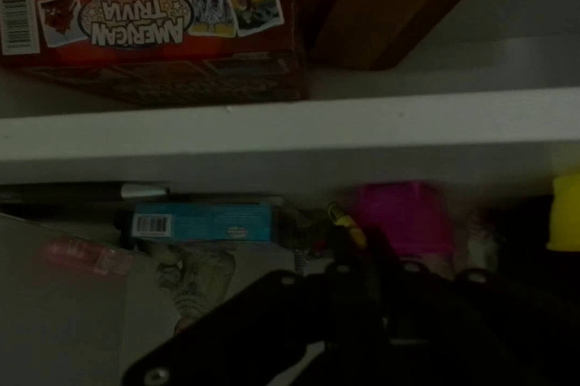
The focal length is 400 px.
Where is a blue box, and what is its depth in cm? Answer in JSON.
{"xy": [202, 221], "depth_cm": 23.5}
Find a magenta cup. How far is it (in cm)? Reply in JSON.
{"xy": [405, 215], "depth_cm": 19.8}
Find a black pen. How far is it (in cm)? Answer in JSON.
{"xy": [57, 192], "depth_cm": 22.2}
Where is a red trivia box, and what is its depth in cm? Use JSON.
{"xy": [154, 46], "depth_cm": 34.1}
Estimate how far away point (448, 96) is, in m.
0.158
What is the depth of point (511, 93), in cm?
15.5
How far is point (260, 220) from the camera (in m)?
0.230
